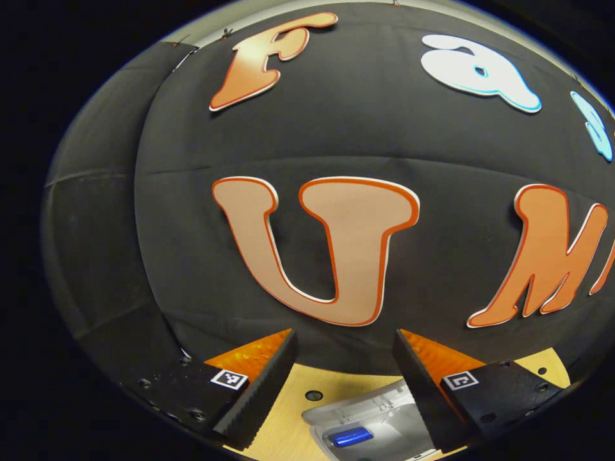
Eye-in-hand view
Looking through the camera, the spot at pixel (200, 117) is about 32 cm away.
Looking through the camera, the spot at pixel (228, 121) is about 30 cm away.
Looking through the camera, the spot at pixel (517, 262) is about 19 cm away.
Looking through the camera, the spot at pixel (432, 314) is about 27 cm away.
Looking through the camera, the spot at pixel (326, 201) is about 24 cm away.
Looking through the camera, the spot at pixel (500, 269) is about 21 cm away.
